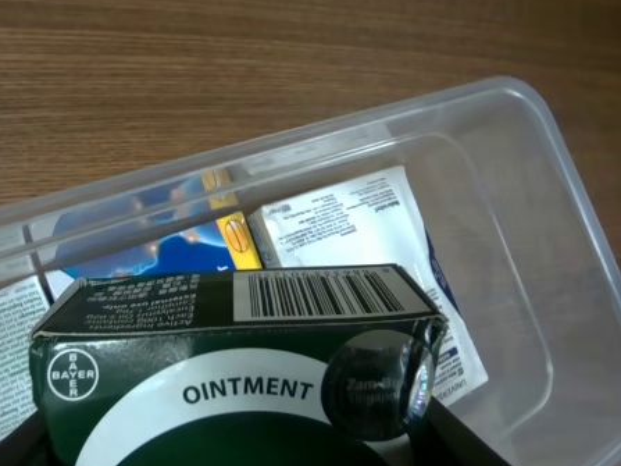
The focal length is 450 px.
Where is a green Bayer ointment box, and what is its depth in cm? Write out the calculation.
Pixel: (227, 381)
Edges: (32, 378), (432, 378)
Size in pixels = 432 - 32 = 400 px
Actual size: about 6.1 cm
Distance from the camera = focal length * actual size / size in pixels = 450 * 6.1 / 400 = 6.9 cm
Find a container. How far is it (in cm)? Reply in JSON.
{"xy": [564, 409], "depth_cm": 27.0}
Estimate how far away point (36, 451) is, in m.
0.064
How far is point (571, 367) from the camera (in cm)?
27.7
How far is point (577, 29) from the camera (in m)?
0.339
